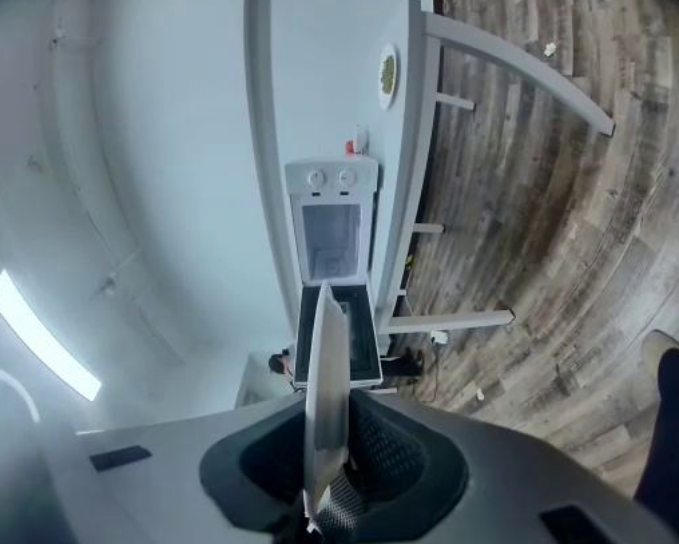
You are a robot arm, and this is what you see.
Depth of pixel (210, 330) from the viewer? 2527 millimetres
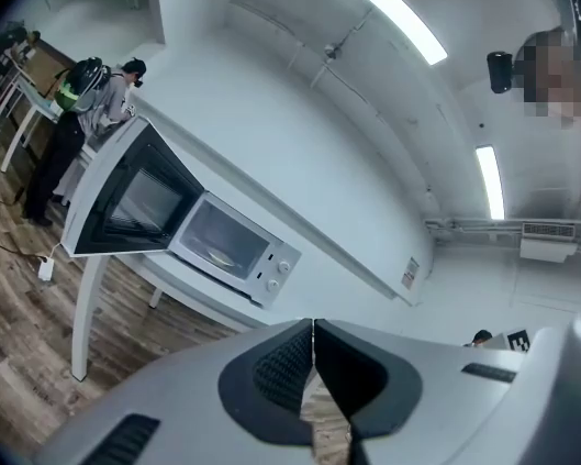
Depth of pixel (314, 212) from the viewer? 1921 millimetres
